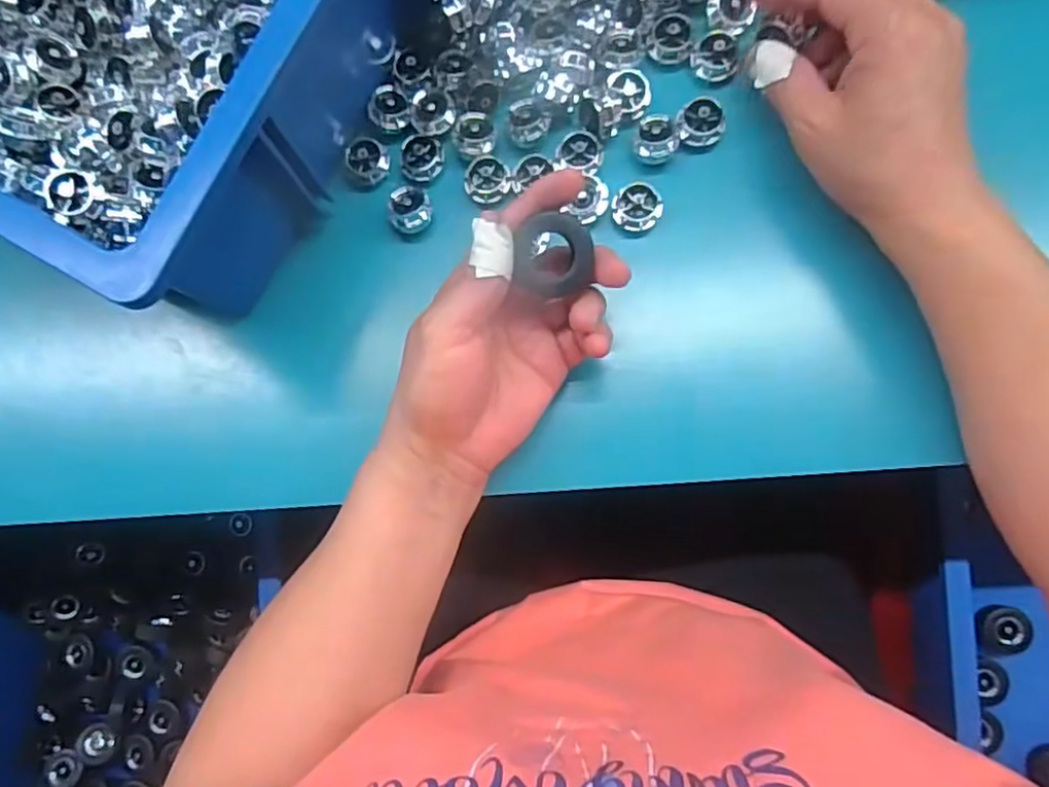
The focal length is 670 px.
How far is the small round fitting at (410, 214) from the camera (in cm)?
36.3
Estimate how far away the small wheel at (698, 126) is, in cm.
34.6
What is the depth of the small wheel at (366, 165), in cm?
36.8
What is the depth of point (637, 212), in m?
0.345
